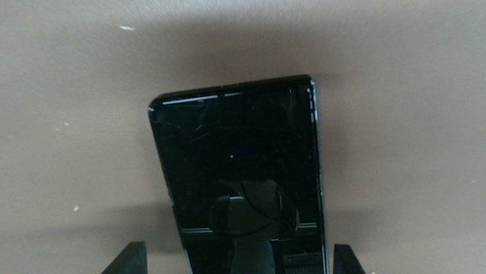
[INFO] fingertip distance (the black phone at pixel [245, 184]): 4.3 centimeters
